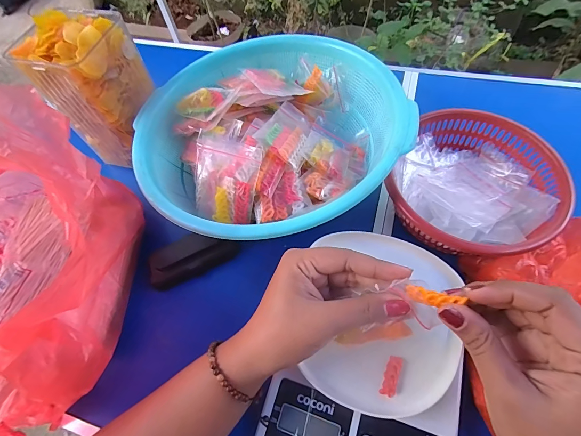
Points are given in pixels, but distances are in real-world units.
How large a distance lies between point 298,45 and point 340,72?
6.8 centimetres

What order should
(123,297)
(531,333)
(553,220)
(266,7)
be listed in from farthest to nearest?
(266,7)
(123,297)
(553,220)
(531,333)

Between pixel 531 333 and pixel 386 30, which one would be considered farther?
pixel 386 30

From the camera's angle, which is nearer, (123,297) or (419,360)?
(419,360)

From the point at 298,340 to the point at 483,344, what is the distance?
116mm

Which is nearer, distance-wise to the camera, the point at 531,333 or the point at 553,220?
the point at 531,333

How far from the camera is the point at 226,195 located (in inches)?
12.94

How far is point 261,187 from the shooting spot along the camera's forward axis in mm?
327

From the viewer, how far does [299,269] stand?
0.763ft

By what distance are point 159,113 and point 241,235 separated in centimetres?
21.4

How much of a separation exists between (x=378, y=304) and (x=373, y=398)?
3.93 inches

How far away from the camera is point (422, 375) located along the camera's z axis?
0.27m

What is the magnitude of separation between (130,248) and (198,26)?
4.427ft

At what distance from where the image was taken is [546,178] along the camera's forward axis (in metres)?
0.34

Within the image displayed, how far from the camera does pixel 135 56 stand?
0.40 m

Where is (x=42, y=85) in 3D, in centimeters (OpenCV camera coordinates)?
(-28.3, -15.1, 36.1)

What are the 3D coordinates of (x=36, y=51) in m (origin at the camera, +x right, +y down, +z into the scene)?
(-0.272, -0.179, 0.339)

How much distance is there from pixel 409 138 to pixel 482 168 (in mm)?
133

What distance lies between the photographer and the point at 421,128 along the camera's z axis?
0.38m

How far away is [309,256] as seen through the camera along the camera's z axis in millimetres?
235

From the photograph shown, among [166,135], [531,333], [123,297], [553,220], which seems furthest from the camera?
[166,135]

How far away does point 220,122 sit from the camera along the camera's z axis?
375mm

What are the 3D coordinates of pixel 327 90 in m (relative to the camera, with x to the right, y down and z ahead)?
(0.049, -0.170, 0.420)
